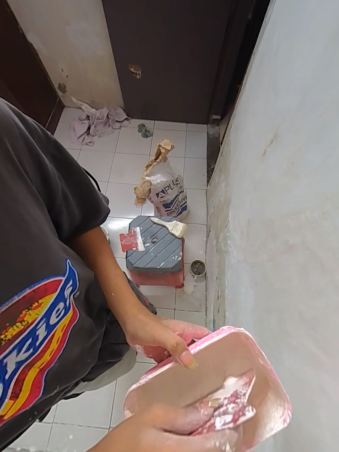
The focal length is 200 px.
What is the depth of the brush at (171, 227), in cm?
98.9
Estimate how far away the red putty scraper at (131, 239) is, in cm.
96.8
